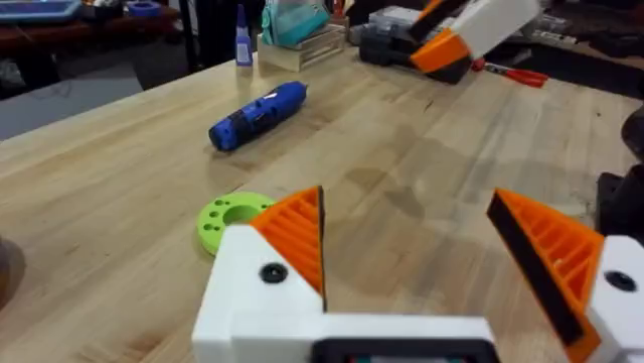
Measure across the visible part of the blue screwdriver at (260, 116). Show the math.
Real size ~ 4.6 cm
Edge pixels: (251, 101), (268, 129)
Size in the image = sqrt((268 - 251)**2 + (129 - 101)**2) = 33 px
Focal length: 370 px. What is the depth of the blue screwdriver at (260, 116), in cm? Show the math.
Depth = focal length * real size / size in the image = 370 * 4.6 / 33 = 51.6 cm
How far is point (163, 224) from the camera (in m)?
0.399
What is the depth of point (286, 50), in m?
0.756
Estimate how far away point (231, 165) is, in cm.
49.1
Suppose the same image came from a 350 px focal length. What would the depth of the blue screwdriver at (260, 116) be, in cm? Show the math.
Depth = focal length * real size / size in the image = 350 * 4.6 / 33 = 48.8 cm
